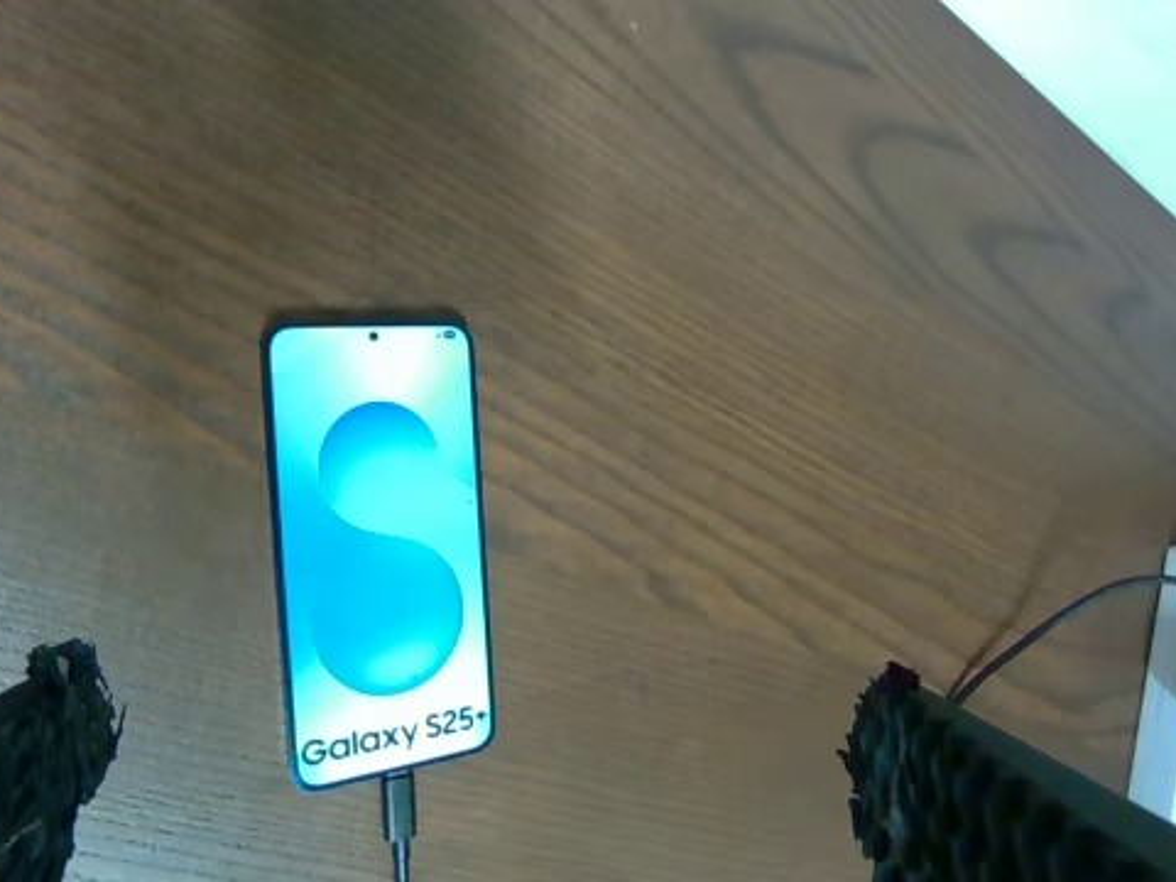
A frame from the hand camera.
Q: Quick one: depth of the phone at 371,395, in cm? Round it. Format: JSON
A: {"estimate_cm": 27}
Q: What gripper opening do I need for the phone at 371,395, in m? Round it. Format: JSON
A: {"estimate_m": 0.07}
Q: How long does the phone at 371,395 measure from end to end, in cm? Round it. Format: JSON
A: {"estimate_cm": 16}
